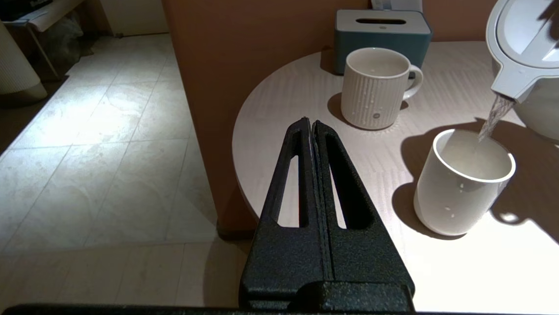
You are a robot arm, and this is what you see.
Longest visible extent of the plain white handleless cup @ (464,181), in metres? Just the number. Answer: 0.112
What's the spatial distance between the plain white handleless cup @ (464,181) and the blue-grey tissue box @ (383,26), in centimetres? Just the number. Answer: 36.9
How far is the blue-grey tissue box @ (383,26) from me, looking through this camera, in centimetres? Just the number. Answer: 56.2
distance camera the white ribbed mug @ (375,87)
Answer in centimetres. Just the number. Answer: 43.8
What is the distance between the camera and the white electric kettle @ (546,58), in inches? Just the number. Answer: 10.3
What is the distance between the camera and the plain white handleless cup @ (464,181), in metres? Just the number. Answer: 0.286
